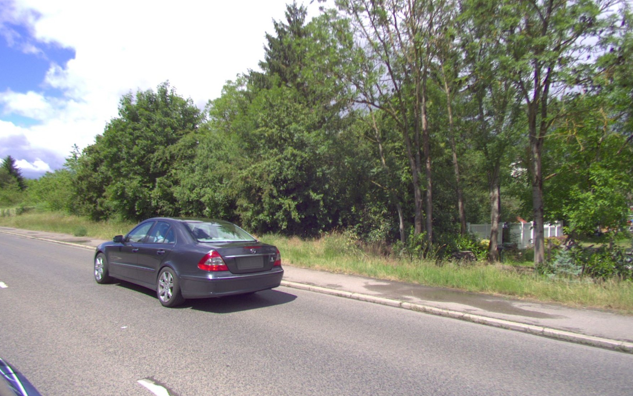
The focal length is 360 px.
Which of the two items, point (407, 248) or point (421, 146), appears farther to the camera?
point (421, 146)

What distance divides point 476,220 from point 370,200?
7.66 metres

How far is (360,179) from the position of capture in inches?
619

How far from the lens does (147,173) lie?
22.9 meters

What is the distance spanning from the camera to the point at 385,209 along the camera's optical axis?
52.7 ft

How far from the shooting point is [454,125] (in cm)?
2100

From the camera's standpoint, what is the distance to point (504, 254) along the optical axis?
63.7 feet

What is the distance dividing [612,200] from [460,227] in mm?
6108

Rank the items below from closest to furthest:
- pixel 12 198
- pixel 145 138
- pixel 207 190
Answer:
pixel 207 190
pixel 145 138
pixel 12 198

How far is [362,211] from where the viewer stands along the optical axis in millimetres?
17182

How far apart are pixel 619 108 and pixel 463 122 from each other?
6123mm

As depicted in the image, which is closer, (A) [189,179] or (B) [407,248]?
(B) [407,248]

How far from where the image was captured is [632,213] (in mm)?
15436

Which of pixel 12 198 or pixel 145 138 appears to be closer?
pixel 145 138

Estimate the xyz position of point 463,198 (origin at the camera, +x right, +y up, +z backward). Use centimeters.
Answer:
(801, 0, -1984)

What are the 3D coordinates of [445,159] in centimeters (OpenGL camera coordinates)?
(676, 195, -1911)

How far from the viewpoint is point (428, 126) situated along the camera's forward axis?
1602 cm

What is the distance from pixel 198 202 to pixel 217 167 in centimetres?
308

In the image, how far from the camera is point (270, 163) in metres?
15.7

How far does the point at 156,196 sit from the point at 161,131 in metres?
4.15

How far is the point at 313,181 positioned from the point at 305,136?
6.39ft

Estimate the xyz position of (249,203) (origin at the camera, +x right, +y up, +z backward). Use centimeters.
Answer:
(-327, -25, -1729)

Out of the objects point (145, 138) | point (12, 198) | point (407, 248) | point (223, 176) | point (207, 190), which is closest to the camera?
point (407, 248)
